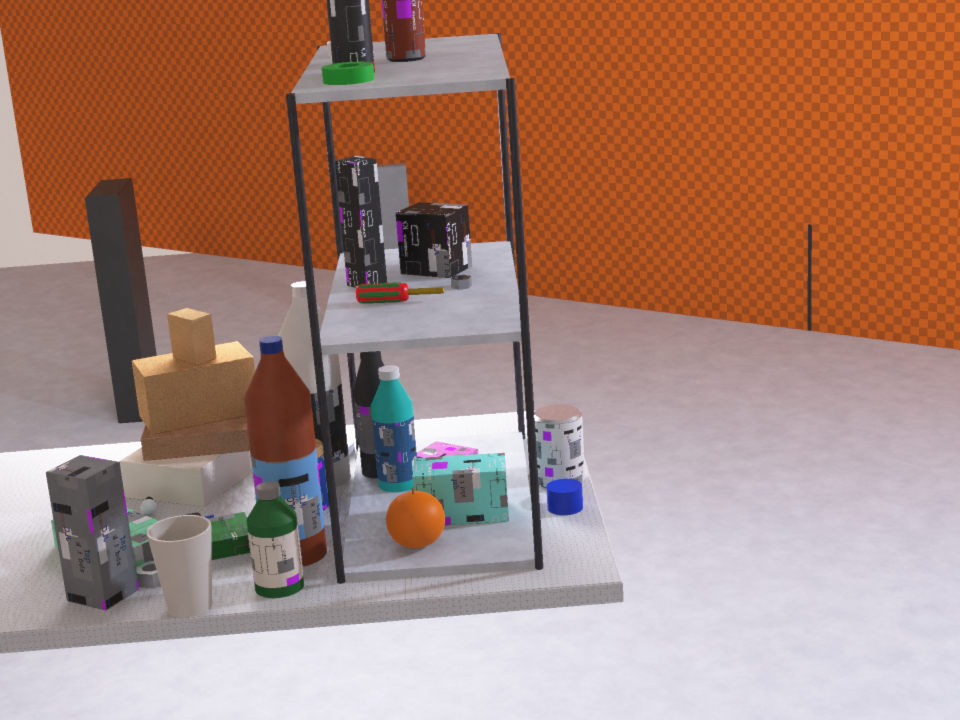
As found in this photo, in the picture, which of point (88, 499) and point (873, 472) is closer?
point (88, 499)

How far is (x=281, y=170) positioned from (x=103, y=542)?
4.321 m

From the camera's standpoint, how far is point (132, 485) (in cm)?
234.2

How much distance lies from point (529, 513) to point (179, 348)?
23.96 inches

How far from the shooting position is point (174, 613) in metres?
1.970

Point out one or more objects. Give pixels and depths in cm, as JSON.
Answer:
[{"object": "bottle", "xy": [274, 544], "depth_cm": 197.8}]

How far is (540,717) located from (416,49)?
1412 mm

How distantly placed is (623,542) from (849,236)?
169.8cm

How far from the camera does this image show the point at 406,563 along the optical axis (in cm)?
204.6

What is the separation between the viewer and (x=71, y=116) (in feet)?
22.327

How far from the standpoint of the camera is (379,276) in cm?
217.1

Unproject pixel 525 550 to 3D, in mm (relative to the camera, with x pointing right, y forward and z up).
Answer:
(61, 2059, -254)

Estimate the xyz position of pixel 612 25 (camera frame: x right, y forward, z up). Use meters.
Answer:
(0.439, 5.120, 1.109)

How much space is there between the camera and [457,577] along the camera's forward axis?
6.640 ft

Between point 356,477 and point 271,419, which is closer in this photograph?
point 271,419

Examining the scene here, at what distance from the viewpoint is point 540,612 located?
3.316m

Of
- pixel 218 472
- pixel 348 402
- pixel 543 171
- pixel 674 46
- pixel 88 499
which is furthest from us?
pixel 543 171

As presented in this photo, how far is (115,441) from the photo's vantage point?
448.4 cm
